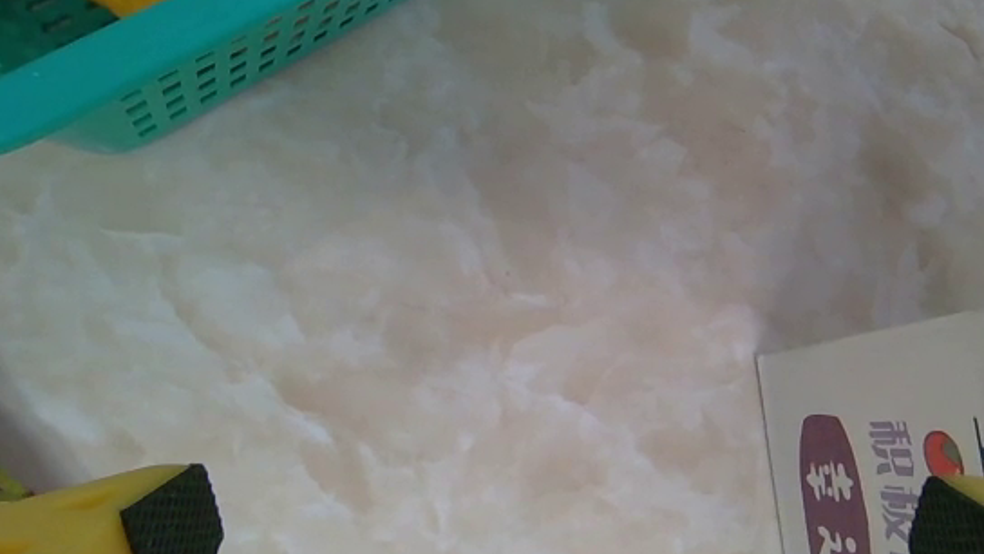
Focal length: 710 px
Would the gripper be moving toward the basket at (87, 78) if it traveled left? Write 1 for yes and 0 for no. 1
With this view, which vertical direction should the gripper go to line up with the basket at (87, 78)? up
Is it true that advancing the gripper 1.4 inches would make its fingertips undershoot the basket at (87, 78)? Write 1 for yes and 0 for no. 1
